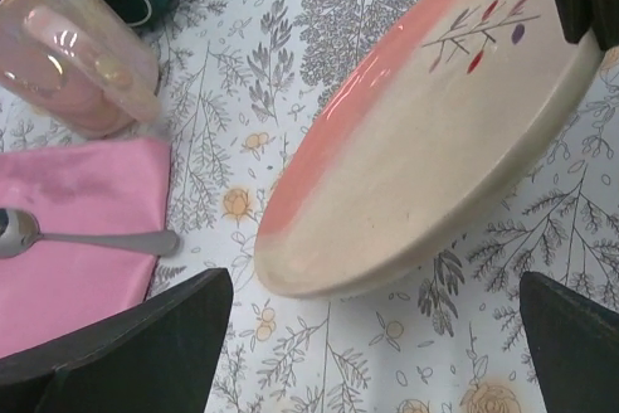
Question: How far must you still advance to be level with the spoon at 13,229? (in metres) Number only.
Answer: 0.126

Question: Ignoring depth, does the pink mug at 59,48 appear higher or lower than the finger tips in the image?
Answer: Higher

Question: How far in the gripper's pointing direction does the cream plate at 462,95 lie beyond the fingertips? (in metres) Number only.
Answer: 0.077

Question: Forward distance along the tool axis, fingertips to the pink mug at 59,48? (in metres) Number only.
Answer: 0.161

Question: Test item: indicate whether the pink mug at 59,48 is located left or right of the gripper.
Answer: left

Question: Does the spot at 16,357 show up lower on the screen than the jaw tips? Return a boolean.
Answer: True

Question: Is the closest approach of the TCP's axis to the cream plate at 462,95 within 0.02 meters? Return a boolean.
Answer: False

